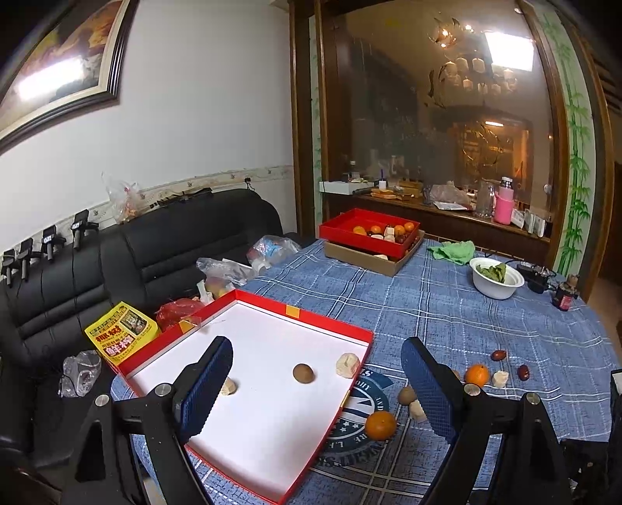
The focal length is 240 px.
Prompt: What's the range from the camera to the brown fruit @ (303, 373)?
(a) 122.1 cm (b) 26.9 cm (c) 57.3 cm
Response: (b) 26.9 cm

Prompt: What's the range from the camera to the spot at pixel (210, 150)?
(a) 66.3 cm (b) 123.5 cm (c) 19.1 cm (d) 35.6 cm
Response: (b) 123.5 cm

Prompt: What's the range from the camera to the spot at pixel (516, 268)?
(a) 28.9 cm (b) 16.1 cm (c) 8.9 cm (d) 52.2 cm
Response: (d) 52.2 cm

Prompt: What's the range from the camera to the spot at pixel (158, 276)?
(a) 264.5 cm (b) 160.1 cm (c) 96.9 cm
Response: (c) 96.9 cm

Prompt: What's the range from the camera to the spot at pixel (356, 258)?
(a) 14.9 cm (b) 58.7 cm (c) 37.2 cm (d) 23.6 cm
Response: (b) 58.7 cm

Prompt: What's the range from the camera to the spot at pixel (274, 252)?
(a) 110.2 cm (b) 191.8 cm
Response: (a) 110.2 cm

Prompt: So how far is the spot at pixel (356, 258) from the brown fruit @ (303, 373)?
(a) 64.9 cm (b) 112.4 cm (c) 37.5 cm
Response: (c) 37.5 cm

